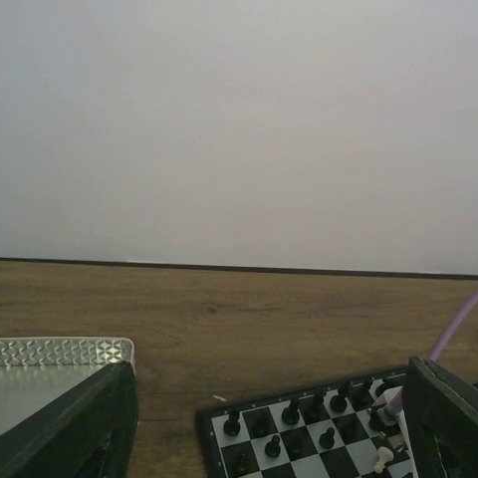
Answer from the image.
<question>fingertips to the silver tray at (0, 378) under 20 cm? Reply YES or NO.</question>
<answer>NO</answer>
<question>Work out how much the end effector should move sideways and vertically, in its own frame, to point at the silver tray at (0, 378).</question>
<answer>29.2 cm left, 23.8 cm down</answer>
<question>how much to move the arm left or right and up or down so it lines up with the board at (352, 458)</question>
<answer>8.4 cm right, 29.4 cm down</answer>
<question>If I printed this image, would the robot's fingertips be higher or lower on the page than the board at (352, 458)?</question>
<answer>higher</answer>
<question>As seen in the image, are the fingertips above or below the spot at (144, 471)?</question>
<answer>above</answer>
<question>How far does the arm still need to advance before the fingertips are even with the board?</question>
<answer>19.4 cm</answer>
